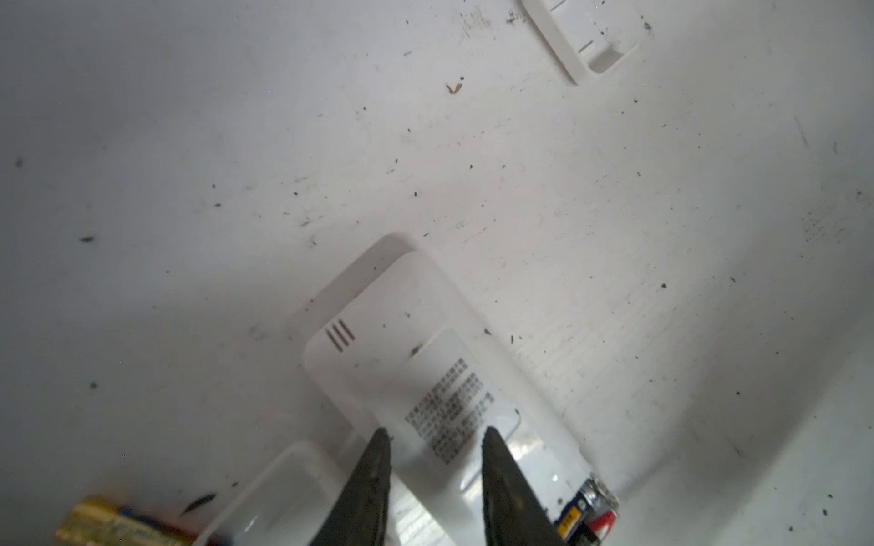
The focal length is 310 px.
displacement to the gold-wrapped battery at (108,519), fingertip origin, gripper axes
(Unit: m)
You'd move 0.090 m to the left, 0.009 m down and 0.014 m back.
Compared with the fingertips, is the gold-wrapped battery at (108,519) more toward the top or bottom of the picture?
The gold-wrapped battery at (108,519) is nearer the bottom of the picture than the fingertips.
